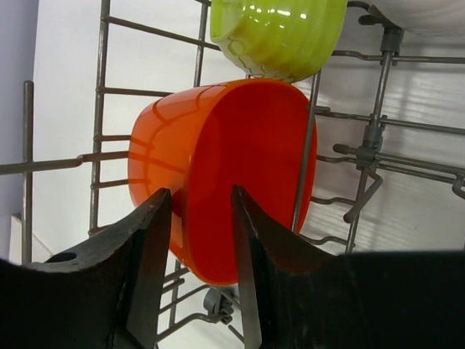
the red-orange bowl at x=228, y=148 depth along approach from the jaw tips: 69 mm
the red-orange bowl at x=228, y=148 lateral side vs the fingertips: right
